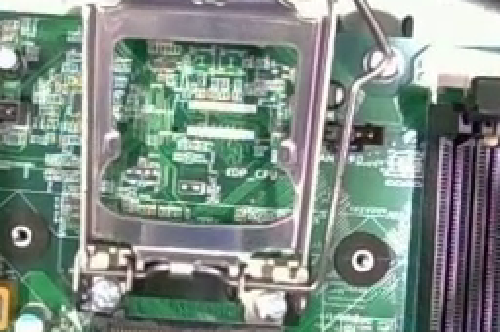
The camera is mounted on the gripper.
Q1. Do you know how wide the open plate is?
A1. Roughly 4.7 centimetres.

